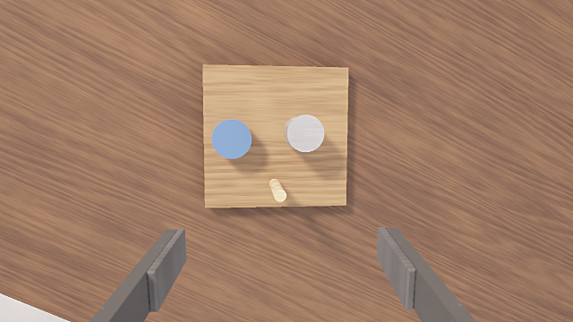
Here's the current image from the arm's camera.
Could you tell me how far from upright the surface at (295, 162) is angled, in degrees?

90 degrees

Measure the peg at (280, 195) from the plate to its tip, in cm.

6 cm

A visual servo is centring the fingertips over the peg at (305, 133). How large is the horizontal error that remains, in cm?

5 cm

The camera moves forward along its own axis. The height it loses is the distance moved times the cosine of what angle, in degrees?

8 degrees

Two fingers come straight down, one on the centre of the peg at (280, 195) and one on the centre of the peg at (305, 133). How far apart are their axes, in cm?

5 cm

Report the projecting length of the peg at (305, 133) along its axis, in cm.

3 cm

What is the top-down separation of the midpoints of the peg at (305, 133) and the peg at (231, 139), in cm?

6 cm

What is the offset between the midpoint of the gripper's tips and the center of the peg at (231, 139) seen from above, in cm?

4 cm

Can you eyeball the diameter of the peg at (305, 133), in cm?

3 cm

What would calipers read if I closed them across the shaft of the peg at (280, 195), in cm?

1 cm

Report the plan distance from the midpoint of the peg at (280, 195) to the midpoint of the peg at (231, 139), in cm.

5 cm

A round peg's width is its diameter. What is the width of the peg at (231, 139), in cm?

3 cm

